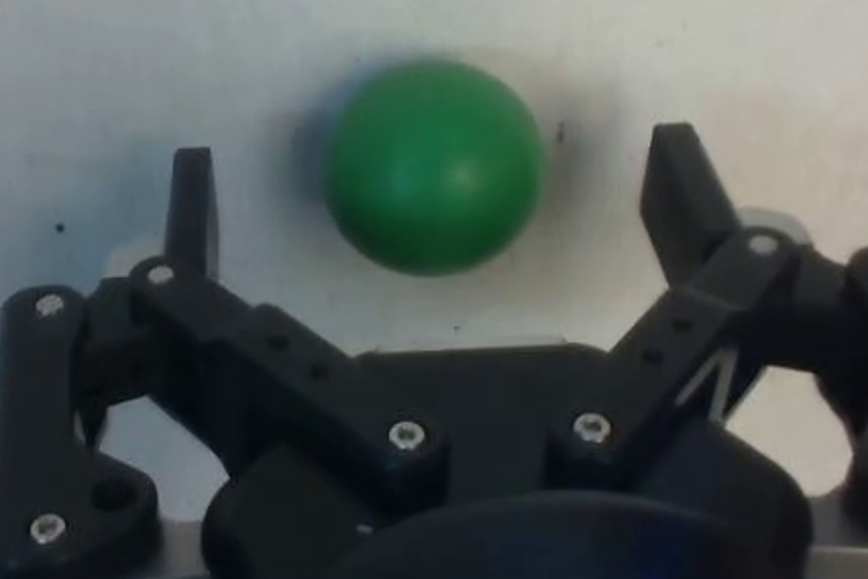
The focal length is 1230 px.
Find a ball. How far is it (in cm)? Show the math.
Position in the image: (435, 166)
Edges: (327, 168), (543, 168)
Span in pixels = 543 - 327 = 216 px
Actual span ≈ 4.2 cm
Distance = focal length · actual span / span in pixels = 1230 · 4.2 / 216 = 23.9 cm
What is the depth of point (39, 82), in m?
0.260
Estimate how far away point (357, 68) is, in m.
0.258
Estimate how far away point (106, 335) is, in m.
0.178
